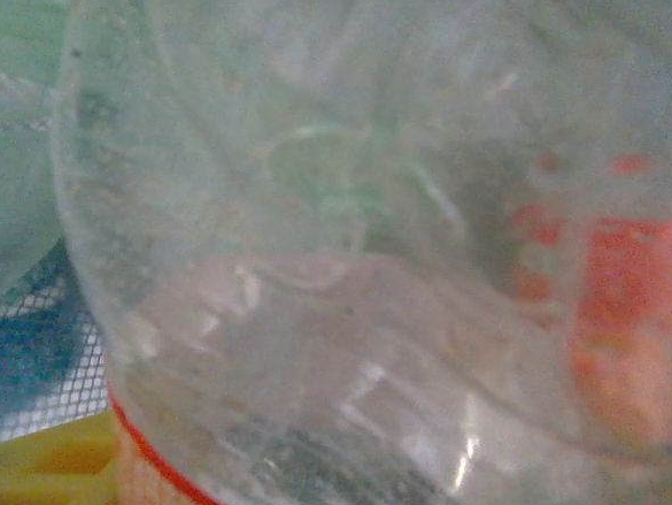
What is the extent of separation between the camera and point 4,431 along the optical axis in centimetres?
17.4

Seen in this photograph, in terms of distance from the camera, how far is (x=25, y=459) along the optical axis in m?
0.063

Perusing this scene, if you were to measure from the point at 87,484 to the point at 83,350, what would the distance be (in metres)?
0.117

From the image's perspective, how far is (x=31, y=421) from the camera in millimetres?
172

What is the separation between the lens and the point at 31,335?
0.159 metres

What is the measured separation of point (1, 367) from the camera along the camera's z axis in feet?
0.538

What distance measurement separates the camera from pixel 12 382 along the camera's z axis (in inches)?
6.53

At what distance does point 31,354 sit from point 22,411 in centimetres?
2.7

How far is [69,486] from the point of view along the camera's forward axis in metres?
0.058

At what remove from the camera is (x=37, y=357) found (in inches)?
6.37

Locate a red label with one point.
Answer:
(633, 278)

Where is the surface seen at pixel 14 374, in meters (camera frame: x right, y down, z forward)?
(-0.120, 0.046, 0.165)

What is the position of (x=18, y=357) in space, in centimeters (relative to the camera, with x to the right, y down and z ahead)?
(-11.7, 3.8, 16.2)
